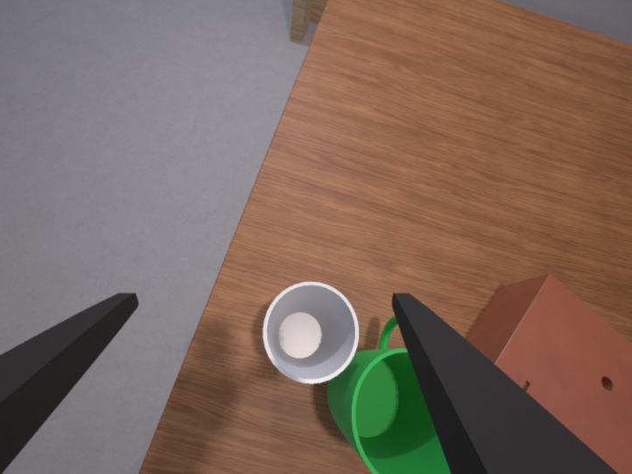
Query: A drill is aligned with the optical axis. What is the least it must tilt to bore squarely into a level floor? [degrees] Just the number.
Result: 23
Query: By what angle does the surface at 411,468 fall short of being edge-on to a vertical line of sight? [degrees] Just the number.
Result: 1
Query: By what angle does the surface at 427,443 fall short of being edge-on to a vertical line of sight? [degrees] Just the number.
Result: 1
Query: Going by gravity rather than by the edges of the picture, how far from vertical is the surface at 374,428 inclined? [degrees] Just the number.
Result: 90
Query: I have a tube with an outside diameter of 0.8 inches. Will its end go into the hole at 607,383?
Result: No
